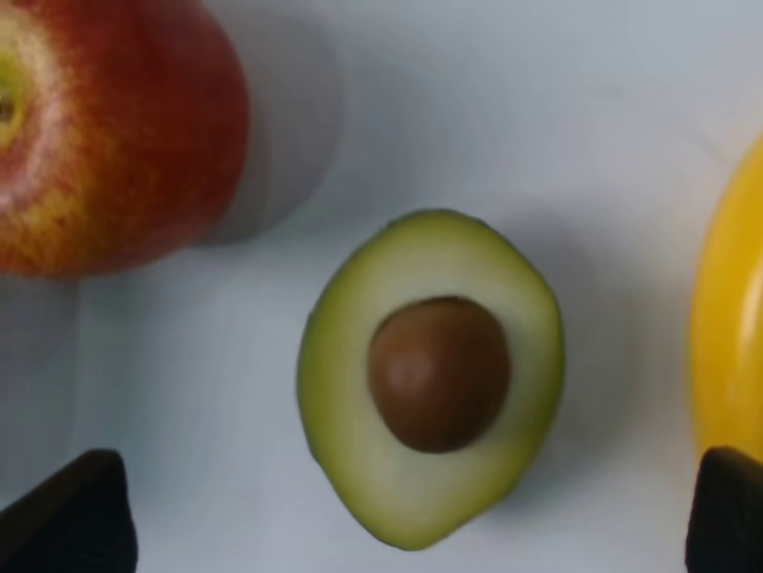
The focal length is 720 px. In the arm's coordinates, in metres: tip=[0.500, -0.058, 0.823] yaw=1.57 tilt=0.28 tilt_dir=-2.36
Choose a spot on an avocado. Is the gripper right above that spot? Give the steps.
Avocado: pixel (435, 382)
Where the gripper would land: (428, 384)
Offset right in the picture ≈ 0.001 m
Offset up in the picture ≈ 0.000 m
Picture right, in the arm's axes = (cos(yaw), sin(yaw)) = (cos(1.57), sin(1.57)) = (0.001, 1.000)
Picture up, in the arm's axes = (-sin(yaw), cos(yaw)) = (-1.000, 0.001)
Move = offset right · picture right + offset up · picture up = 0.001 · (0.001, 1.000) + 0.000 · (-1.000, 0.001) = (0.000, 0.001) m
Goal = tip + move = (0.500, -0.058) + (0.000, 0.001) = (0.500, -0.057) m
Length of the move = √(0.000² + 0.001²) = 0.001 m
Lined up (within 0.02 m)? 0.001 < 0.02, so yes
